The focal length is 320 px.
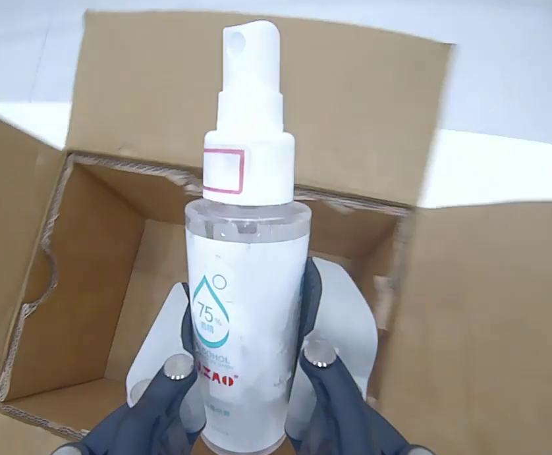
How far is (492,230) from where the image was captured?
197 millimetres

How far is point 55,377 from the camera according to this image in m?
0.30

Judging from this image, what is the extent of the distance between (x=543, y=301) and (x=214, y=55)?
291 mm

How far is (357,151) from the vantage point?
26.2 cm

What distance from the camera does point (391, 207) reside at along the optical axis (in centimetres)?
25.4

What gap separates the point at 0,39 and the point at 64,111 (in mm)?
1465

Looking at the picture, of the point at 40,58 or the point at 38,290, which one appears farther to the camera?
the point at 40,58

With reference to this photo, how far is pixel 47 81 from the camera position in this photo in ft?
4.31

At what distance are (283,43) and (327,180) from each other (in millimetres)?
121

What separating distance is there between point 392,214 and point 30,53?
1777mm

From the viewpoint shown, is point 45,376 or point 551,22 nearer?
point 45,376

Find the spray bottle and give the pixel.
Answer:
(241, 233)

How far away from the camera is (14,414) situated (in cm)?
22.1

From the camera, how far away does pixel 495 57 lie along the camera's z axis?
1215 mm

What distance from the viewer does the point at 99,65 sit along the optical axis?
0.29 metres

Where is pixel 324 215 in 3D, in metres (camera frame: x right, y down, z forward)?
(0.041, -0.006, 0.290)

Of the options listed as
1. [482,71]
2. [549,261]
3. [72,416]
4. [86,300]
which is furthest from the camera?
[482,71]

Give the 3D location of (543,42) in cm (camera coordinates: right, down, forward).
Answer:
(98.7, -68.5, 123.1)
